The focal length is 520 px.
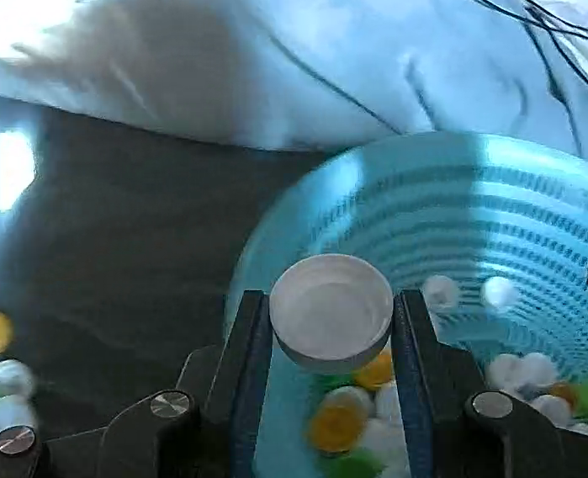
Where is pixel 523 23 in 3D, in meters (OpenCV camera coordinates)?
(0.280, -0.258, 0.545)

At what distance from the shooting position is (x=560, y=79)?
0.497 m

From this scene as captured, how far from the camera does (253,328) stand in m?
0.109

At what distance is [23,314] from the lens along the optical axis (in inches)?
13.72

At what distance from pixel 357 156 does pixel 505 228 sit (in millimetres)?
154

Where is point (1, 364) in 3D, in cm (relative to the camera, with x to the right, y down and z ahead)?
(-19.5, 8.9, 29.9)

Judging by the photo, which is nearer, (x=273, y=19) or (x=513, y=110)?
(x=513, y=110)

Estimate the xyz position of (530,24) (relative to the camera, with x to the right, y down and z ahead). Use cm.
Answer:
(28.9, -25.6, 54.4)

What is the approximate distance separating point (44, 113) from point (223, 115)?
0.211 m

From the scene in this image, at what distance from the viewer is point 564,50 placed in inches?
20.75

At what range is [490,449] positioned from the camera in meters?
0.073

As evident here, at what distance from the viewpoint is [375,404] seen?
1.051 ft

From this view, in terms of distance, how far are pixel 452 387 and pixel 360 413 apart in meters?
0.237

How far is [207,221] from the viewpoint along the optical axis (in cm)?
45.3

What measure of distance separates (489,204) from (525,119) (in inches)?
5.32

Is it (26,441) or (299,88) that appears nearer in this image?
(26,441)

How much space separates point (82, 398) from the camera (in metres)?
0.311

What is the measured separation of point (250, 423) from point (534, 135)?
1.530 feet

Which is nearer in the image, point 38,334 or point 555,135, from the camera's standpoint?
point 38,334

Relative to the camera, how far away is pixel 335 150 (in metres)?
0.523

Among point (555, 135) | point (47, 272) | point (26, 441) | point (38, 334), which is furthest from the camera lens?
point (555, 135)

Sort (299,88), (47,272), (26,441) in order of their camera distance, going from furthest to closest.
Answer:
(299,88)
(47,272)
(26,441)

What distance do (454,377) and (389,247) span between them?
305 millimetres
